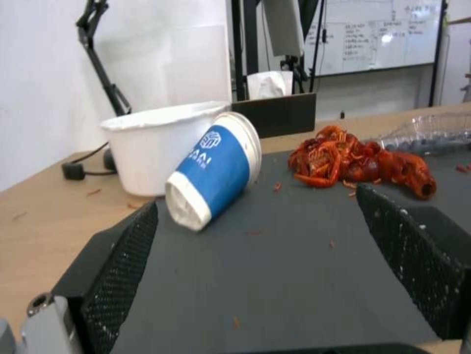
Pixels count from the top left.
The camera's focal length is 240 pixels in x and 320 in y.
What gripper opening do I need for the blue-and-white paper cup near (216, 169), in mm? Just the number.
81
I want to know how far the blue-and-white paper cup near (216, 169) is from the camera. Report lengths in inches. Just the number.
11.6
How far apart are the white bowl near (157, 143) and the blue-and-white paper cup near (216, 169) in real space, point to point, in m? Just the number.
0.103
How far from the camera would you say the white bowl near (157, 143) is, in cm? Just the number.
34.0
